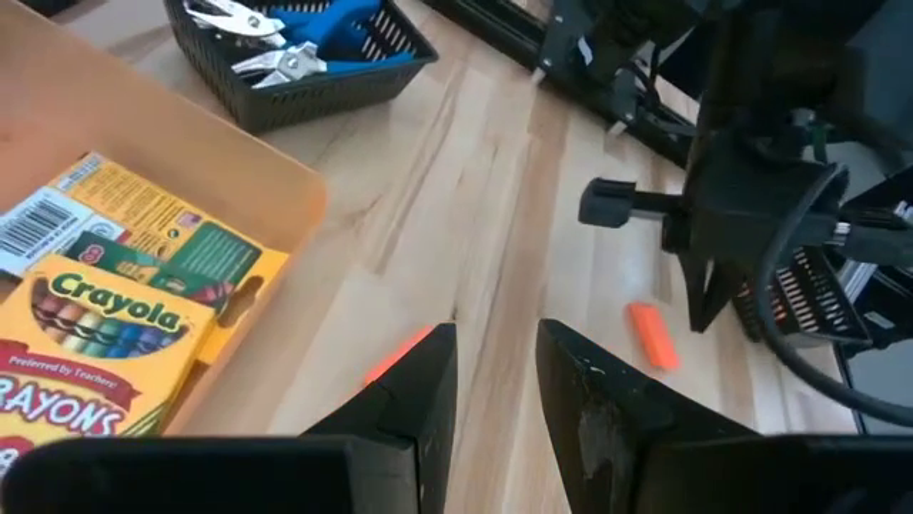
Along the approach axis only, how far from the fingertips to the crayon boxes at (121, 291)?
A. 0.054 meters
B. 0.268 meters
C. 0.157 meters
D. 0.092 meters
D
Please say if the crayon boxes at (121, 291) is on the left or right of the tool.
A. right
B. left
B
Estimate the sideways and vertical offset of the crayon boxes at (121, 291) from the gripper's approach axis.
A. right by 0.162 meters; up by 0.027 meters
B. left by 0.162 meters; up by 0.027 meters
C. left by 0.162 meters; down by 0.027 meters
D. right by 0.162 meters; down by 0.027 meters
C
